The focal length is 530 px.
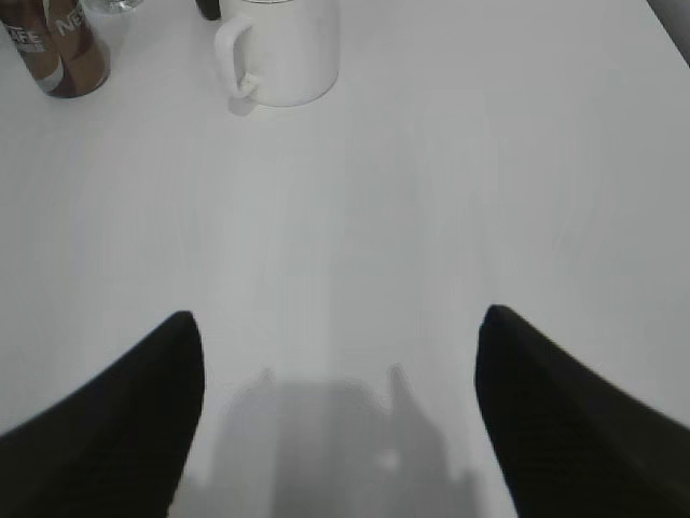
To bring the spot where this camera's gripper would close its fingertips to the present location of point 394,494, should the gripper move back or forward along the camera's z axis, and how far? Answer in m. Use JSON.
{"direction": "forward", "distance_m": 0.135}

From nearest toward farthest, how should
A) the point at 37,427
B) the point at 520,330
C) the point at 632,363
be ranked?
the point at 37,427 < the point at 520,330 < the point at 632,363

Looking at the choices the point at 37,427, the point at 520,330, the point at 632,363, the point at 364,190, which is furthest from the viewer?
the point at 364,190

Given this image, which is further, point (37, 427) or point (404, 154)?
point (404, 154)

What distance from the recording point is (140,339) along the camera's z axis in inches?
12.01

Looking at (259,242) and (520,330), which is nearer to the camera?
(520,330)

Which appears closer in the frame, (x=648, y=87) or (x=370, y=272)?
(x=370, y=272)

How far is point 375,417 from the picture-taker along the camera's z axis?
0.277m

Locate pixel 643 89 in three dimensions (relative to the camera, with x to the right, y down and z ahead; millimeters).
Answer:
(233, -118, 421)

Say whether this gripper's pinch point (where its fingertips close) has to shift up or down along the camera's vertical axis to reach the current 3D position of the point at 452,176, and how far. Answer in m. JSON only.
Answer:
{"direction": "up", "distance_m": 0.070}

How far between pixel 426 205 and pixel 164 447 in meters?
0.280

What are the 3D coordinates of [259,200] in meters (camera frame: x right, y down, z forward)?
(-0.061, -0.027, 0.363)

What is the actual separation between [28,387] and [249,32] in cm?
26.1

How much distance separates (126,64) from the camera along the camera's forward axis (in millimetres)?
454

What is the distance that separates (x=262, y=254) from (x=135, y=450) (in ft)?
0.831

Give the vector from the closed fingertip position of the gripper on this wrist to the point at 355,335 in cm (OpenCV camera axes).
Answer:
(0.6, 3.0, 18.3)

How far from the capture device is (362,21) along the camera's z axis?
481mm

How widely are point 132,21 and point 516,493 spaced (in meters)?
0.518

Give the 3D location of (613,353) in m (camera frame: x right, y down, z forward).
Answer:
(0.148, 0.063, 0.296)

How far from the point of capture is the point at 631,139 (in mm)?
390

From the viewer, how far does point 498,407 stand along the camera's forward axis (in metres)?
0.107

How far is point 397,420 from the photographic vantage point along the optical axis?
0.277 meters

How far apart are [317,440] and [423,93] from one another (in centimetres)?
27.7

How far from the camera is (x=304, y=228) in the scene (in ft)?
1.144

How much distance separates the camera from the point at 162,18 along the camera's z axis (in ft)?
1.617

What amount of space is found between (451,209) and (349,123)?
0.109 meters

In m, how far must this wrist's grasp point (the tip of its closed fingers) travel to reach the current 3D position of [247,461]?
0.175
